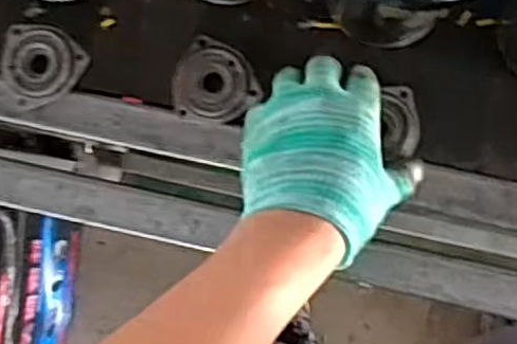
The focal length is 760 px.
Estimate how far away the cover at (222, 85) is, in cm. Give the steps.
Edge pixels: (171, 90), (261, 90)
Real span ≈ 7.1 cm
Span in pixels = 261 − 171 = 90 px
Distance = focal length × real span / span in pixels = 760 × 7.1 / 90 = 60.0 cm
